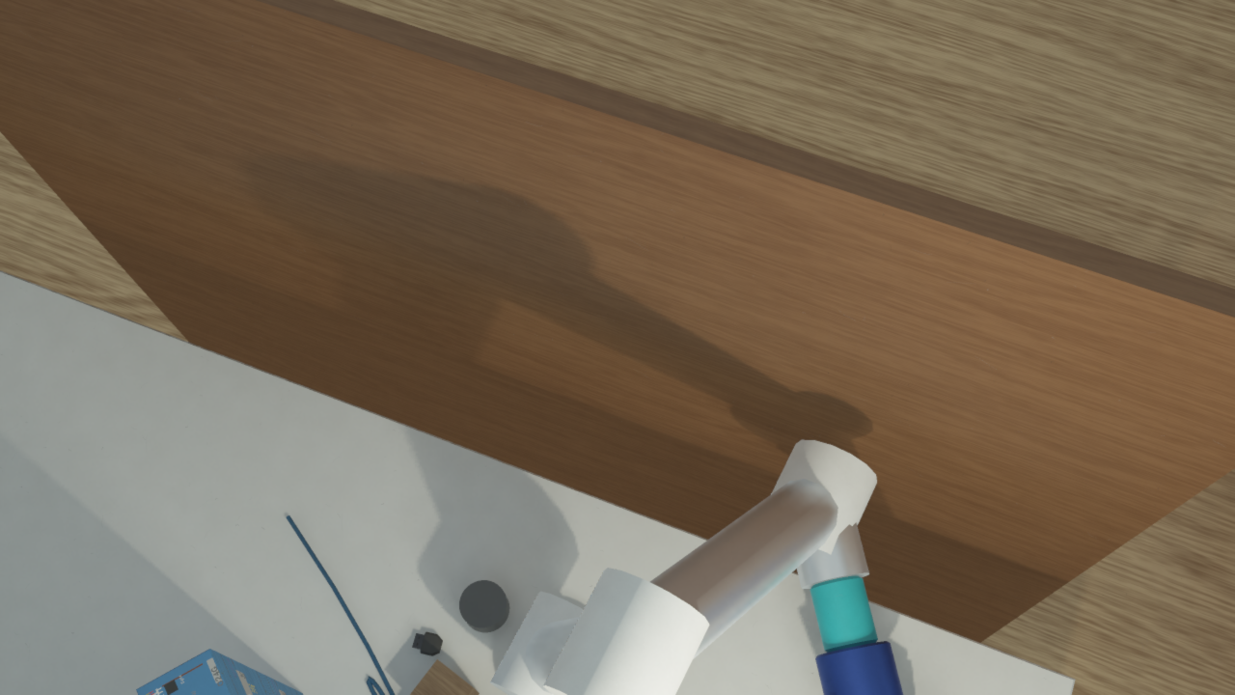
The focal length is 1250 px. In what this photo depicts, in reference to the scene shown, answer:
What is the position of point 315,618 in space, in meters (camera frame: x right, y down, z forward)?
(-0.295, 0.265, 1.220)

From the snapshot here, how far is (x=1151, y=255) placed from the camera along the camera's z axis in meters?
2.119

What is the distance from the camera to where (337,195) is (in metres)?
1.190

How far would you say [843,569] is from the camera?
1.076 meters

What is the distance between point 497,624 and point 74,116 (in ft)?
2.196

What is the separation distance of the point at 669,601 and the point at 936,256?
30.2 cm

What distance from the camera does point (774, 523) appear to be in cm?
100.1

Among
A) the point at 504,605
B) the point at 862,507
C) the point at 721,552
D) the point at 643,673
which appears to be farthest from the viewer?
the point at 504,605

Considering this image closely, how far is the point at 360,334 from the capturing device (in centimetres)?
157.3

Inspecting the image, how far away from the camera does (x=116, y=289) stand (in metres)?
2.153

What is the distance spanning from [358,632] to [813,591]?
444 mm

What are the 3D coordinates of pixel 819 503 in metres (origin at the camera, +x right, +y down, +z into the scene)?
(0.173, 0.133, 1.064)

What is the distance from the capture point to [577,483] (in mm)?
1825

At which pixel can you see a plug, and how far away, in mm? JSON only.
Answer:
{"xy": [427, 643], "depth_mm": 1199}

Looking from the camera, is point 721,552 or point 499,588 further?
point 499,588

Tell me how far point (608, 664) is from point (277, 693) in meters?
0.424

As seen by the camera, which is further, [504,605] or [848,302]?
[504,605]

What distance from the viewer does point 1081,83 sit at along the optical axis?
7.394 feet
